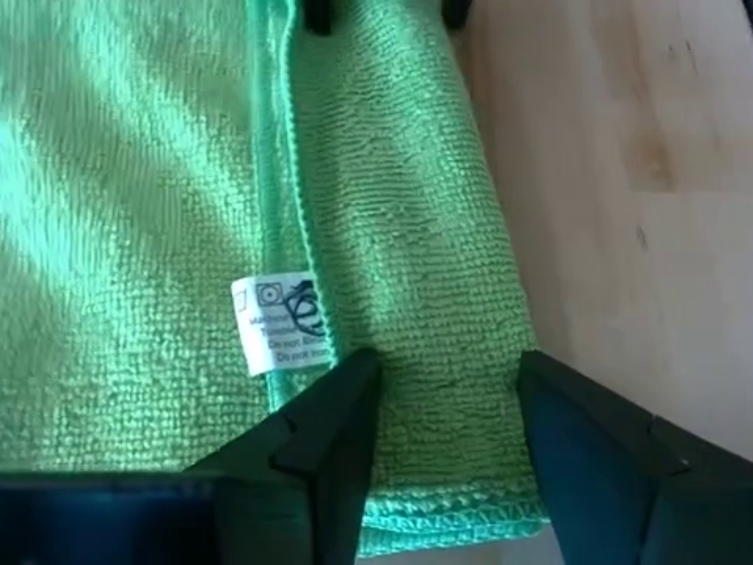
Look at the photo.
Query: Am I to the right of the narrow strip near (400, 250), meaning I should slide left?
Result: Yes.
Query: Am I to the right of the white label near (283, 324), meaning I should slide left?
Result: Yes.
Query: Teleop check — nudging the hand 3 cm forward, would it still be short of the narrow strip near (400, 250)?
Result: No.
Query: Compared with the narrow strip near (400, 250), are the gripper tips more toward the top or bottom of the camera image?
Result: Bottom.
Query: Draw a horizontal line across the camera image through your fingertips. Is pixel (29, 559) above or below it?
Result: Below.
